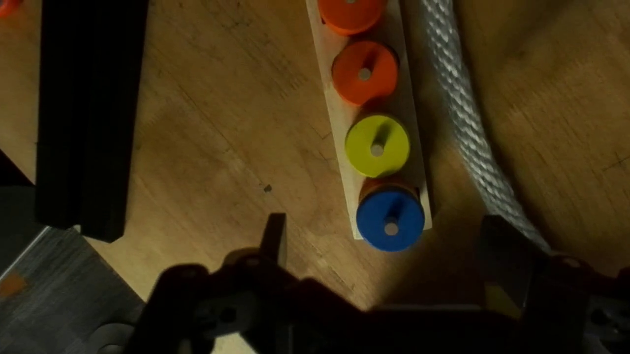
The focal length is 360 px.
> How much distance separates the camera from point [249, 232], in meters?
Approximately 0.268 m.
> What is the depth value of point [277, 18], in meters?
Approximately 0.228 m.
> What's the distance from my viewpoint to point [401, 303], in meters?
Approximately 0.267 m.
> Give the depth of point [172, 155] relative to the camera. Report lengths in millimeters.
Approximately 261 mm.
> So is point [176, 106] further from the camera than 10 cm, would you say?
Yep.
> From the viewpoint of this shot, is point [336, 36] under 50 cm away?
Yep.
